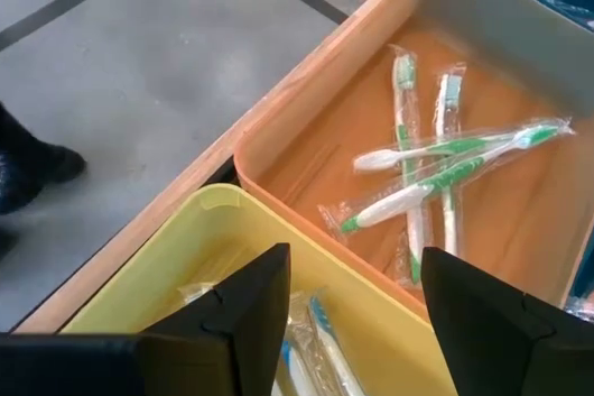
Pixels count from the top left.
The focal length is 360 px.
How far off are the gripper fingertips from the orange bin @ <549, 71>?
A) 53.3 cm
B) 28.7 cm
B) 28.7 cm
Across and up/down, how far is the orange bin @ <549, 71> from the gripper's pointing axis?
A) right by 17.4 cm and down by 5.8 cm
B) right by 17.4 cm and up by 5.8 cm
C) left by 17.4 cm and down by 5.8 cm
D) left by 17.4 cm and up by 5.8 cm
B) right by 17.4 cm and up by 5.8 cm
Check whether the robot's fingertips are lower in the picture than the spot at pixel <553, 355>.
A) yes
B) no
B) no
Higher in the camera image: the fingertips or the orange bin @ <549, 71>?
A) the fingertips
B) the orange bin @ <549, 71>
B) the orange bin @ <549, 71>
